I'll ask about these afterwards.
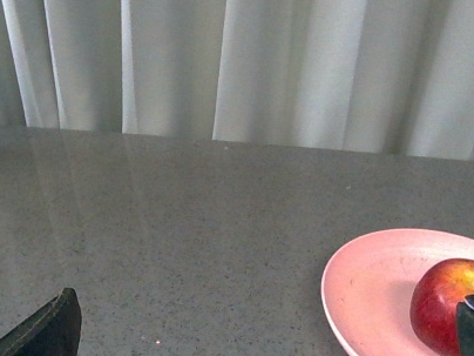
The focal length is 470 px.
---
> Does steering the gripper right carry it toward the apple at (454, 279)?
yes
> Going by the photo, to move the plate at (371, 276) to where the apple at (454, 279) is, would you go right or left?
right
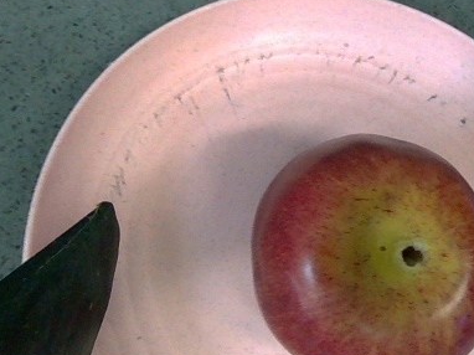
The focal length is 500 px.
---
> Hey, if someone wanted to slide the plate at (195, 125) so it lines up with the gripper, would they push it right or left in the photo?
right
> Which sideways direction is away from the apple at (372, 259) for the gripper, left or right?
left
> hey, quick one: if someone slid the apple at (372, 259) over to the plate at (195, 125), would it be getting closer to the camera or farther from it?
farther
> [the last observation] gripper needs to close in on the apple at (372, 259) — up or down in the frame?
down
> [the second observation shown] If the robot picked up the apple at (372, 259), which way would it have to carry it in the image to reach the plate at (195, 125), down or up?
up
